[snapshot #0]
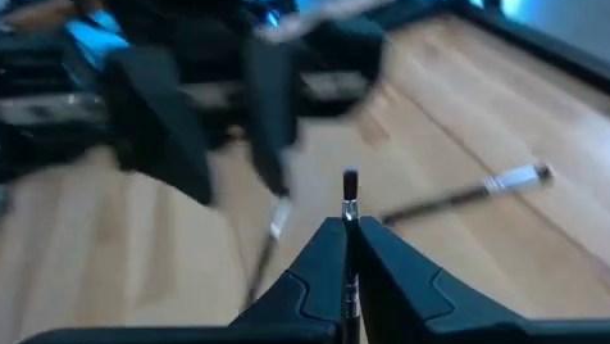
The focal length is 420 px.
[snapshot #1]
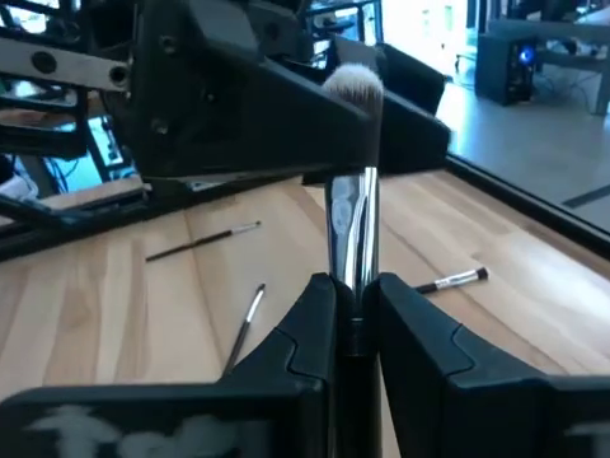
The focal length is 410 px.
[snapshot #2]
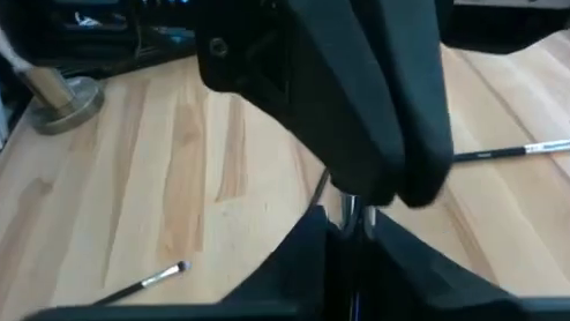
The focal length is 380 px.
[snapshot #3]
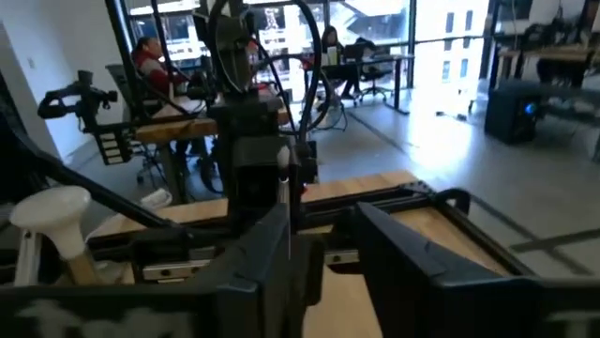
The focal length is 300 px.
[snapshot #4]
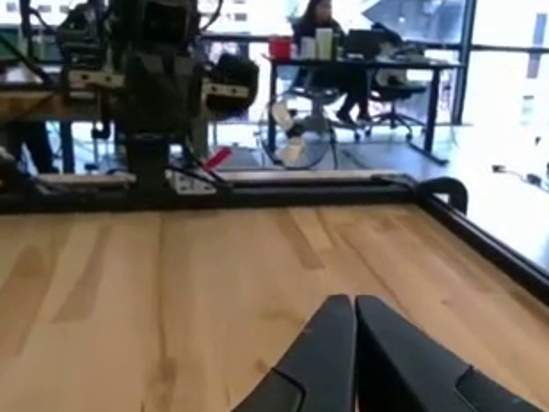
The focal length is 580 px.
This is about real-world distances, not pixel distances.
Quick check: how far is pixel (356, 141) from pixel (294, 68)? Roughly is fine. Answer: I get 0.92 metres.
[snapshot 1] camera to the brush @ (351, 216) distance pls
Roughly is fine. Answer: Looks like 0.11 metres.
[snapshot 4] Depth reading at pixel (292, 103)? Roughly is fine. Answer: I'd say 3.97 metres.
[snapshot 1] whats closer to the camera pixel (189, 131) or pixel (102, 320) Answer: Pixel (189, 131) is closer to the camera.
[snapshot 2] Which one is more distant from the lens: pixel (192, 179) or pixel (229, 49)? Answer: Pixel (192, 179) is more distant.
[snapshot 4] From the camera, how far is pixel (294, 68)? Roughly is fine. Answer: Approximately 4.01 metres.
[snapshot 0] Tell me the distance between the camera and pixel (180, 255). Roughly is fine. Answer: 0.36 metres from the camera.
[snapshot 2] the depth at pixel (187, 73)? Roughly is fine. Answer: Somewhere near 0.53 metres.
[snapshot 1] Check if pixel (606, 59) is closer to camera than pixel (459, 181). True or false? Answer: false
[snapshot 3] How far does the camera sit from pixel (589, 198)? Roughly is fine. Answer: Roughly 2.01 metres from the viewpoint.
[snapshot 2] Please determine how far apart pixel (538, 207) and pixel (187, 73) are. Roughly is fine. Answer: Looks like 0.45 metres.
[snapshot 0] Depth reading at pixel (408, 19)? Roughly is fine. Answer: 0.56 metres or so.
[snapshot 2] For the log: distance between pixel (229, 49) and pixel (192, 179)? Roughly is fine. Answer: That's roughly 0.31 metres.
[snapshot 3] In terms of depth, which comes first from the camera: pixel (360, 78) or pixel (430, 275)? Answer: Pixel (430, 275) is closest.
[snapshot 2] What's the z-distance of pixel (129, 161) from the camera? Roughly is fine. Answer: Its depth is about 0.43 metres.
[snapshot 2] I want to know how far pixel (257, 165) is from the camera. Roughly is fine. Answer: Its depth is about 0.38 metres.
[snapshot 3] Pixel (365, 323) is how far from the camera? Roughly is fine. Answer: 0.40 metres, roughly.
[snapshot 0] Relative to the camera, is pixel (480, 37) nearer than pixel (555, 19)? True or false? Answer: true
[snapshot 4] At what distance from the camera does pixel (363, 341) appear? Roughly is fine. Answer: About 0.09 metres.
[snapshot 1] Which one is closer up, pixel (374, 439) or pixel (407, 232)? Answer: Looks like pixel (374, 439).
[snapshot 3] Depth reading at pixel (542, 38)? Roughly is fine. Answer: About 3.01 metres.
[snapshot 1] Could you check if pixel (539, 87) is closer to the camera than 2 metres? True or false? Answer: false
